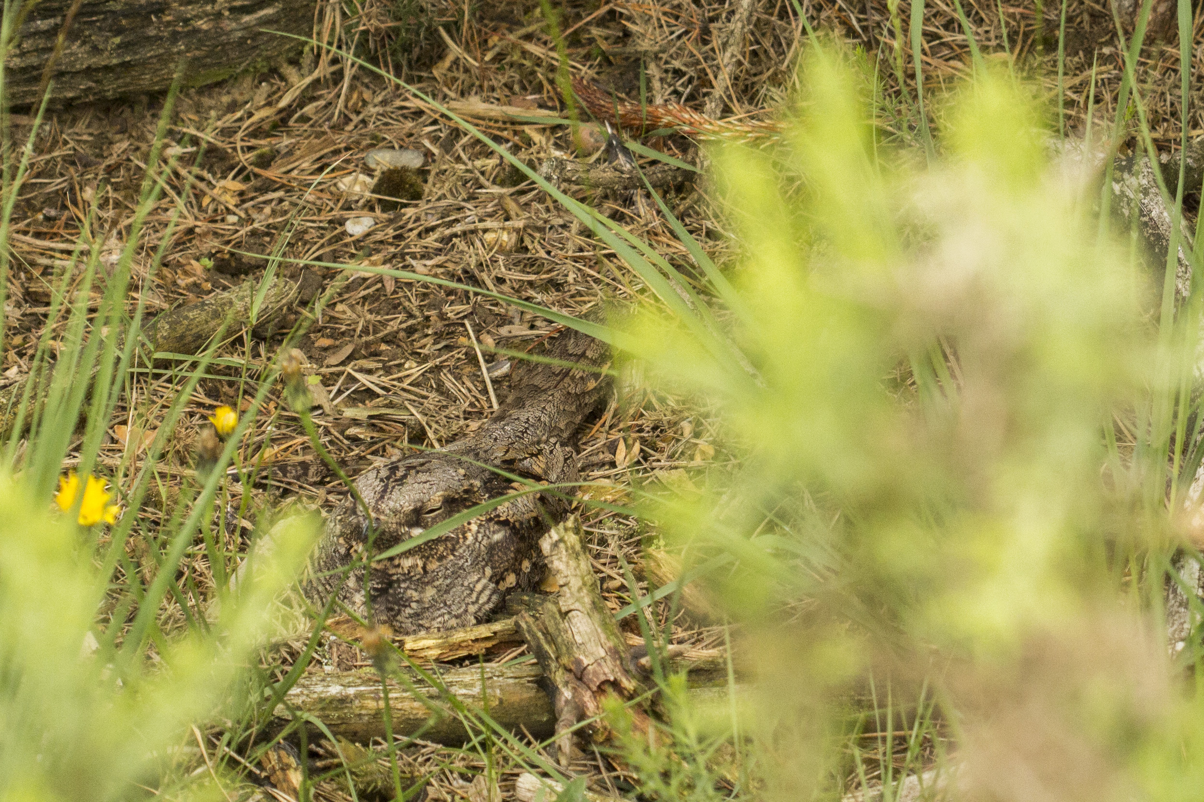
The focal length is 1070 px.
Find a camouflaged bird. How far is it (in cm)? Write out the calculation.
Location: (461, 486)
Endpoints: (355, 611), (608, 361)
Apparent size = sqrt((608 - 355)**2 + (611 - 361)**2) = 356 px
Physical size ~ 20.0 cm
Distance from the camera = focal length * physical size / apparent size = 1070 * 20.0 / 356 = 60.1 cm
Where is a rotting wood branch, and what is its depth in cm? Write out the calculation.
Location: (613, 176)
Endpoints: (540, 172), (692, 179)
Apparent size = sqrt((692 - 540)**2 + (179 - 172)**2) = 152 px
Physical size ~ 11.6 cm
Distance from the camera = focal length * physical size / apparent size = 1070 * 11.6 / 152 = 81.7 cm
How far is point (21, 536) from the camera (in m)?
0.28
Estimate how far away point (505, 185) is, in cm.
85.8
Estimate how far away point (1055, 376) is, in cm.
27.0
